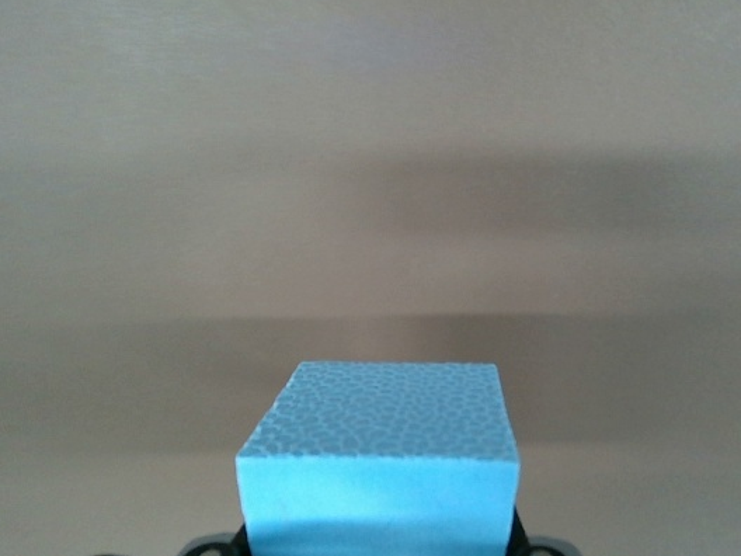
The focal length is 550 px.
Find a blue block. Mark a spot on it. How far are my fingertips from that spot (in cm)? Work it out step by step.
Where the fingertips would meet: pixel (394, 507), depth ≈ 16.4 cm
Blue block: pixel (378, 472), depth ≈ 11.1 cm
Forward = object depth - fingertip depth = 11.1 - 16.4 = -5.3 cm
Right of the fingertips ≈ 0.0 cm
Down from the fingertips ≈ -2.7 cm
Distance = √(forward² + right² + down²) = √((-5.3)² + 0.0² + (-2.7)²) = 5.9 cm
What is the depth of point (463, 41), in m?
0.208
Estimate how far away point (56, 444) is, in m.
0.260
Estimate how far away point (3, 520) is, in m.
0.273
